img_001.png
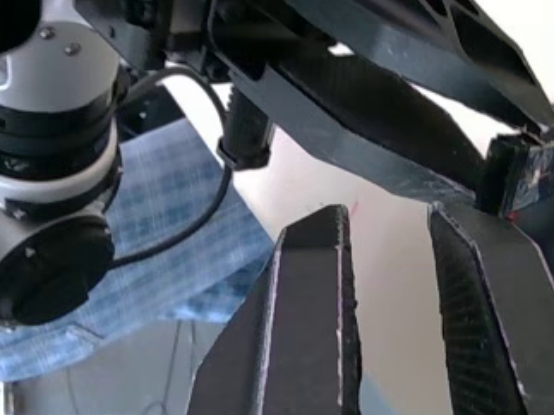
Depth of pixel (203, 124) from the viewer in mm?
461 mm

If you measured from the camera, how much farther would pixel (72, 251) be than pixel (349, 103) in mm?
182 mm

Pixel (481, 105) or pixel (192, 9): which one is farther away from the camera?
pixel (192, 9)

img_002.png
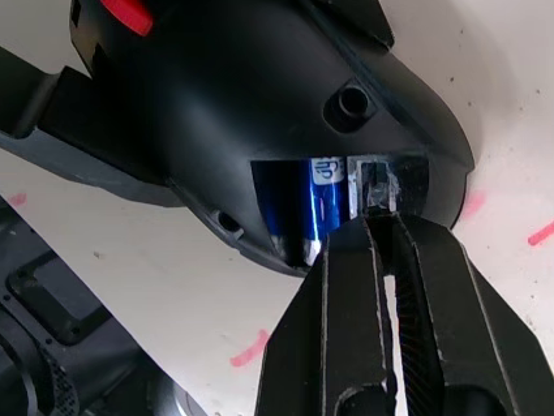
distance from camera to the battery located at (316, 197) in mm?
119 mm

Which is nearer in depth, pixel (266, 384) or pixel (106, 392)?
pixel (266, 384)

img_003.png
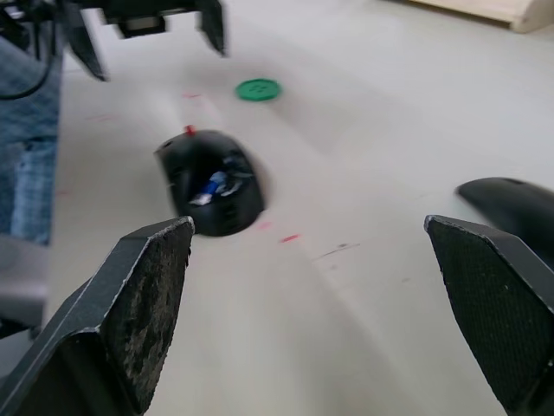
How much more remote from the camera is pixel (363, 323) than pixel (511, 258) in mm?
96 mm

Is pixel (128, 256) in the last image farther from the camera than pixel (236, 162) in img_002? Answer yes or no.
no

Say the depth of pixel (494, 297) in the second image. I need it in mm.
68 mm

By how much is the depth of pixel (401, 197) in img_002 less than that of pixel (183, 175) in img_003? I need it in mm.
104 mm

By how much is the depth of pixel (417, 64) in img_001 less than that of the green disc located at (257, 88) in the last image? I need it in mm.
247 mm

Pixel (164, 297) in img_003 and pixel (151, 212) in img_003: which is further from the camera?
pixel (151, 212) in img_003

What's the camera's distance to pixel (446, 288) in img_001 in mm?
84 mm

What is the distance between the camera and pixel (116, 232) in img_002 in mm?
184 mm

